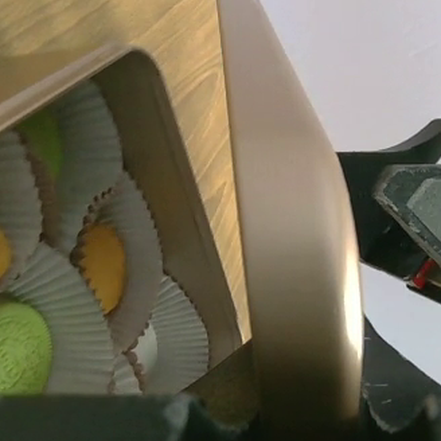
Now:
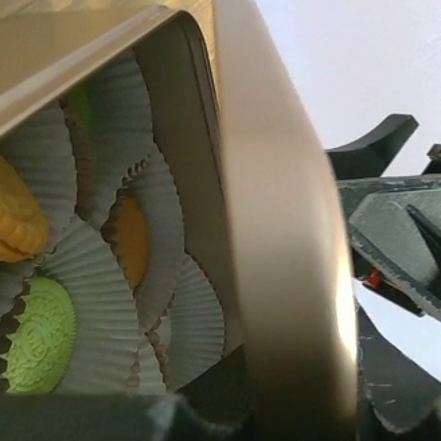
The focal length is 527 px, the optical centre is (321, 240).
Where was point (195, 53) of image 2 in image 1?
[156, 85]
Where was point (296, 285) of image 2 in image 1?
moved
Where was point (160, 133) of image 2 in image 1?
[131, 162]
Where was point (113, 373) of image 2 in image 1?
[89, 392]
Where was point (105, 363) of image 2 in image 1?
[80, 383]
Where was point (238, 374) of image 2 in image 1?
on the gripper
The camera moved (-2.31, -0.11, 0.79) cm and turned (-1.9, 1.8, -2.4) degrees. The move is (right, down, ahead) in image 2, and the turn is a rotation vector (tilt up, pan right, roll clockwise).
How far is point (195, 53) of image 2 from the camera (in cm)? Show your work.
In image 1: (156, 85)
Lens distortion: small
Without the rotation = (156, 85) rotated by (1.9, -1.8, 2.4) degrees = (143, 57)
Shift in x = 143 - 195 = -52 px
Pixels from centre = 143 - 321 = -178 px
Depth = (focal length * move right - pixels from centre * move ahead) / shift = (527 * (-2.31) - (-178) * 0.79) / (-52) = (-1217.37 - (-140.62)) / (-52) = -1076.75 / (-52) = 20.7 cm
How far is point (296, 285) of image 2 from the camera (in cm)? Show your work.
In image 1: it moved, so can't triangulate
Estimated depth: about 5.8 cm
